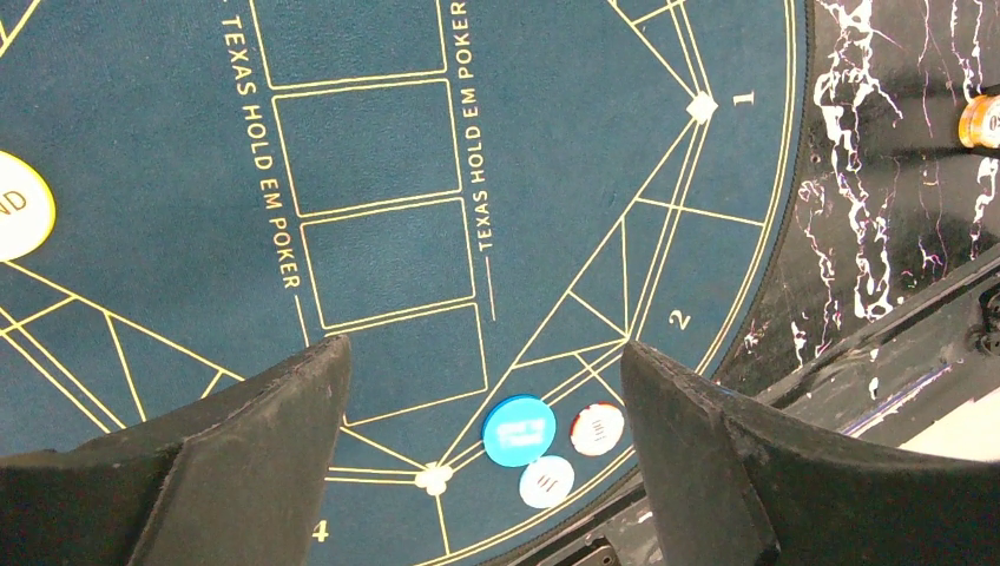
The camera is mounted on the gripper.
Input: quick check: the yellow Big Blind button seen at (26, 195) left or right of the tool tip
(A) left
(B) right
Output: A
Input: quick check: the blue button seen at (519, 427) left or right of the tool tip
(A) right
(B) left
Output: A
Input: How much further along its pointing direction must the tool tip go to reach the level of the blue button seen at (519, 427)?
(A) 10.5 centimetres
(B) 6.1 centimetres
(C) 3.6 centimetres
(D) 18.0 centimetres
Output: B
Input: Robot self-check: advance 4 centimetres in gripper direction; still short of the yellow Big Blind button seen at (26, 195)?
(A) No
(B) Yes
Output: B
